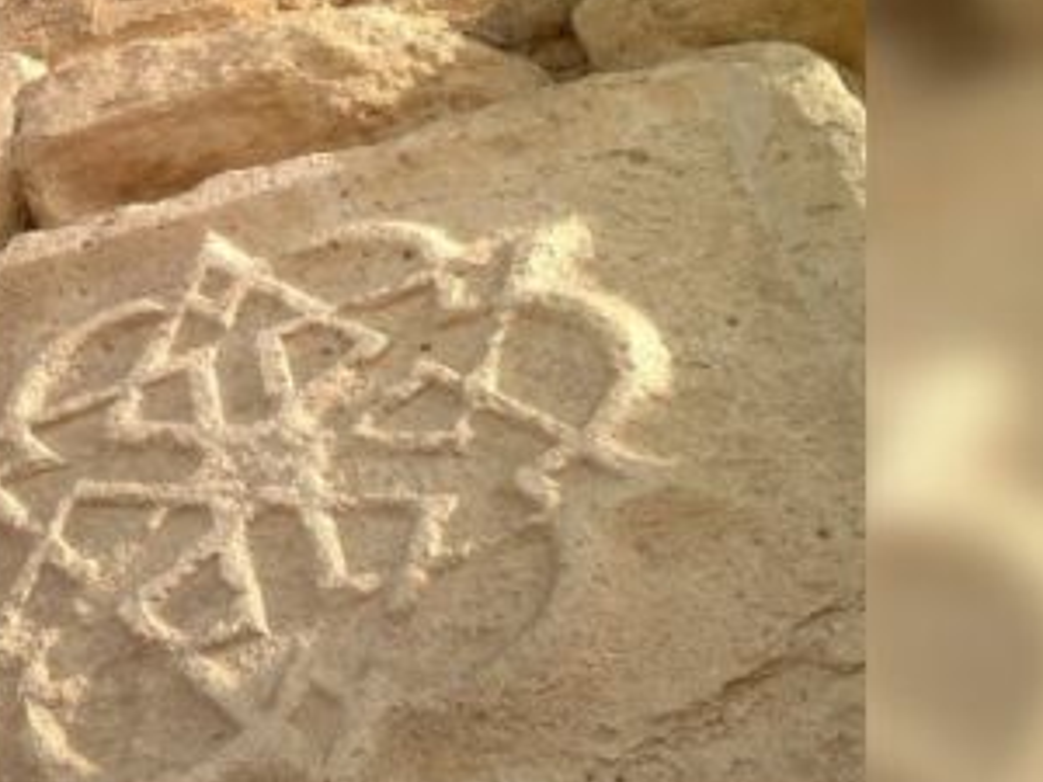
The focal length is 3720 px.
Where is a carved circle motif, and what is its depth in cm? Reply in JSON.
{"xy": [272, 502], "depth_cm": 224.0}
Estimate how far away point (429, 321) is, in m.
2.326
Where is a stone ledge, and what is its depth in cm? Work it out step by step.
Position in the image: (245, 102)
Edge pixels: (15, 151), (523, 60)
Apparent size = √((523 - 15)² + (151 - 60)²) = 516 px
True size ≈ 35.9 cm
Distance from the camera = focal length × true size / apparent size = 3720 × 35.9 / 516 = 258.8 cm
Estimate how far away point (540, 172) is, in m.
2.424
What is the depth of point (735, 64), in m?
2.445
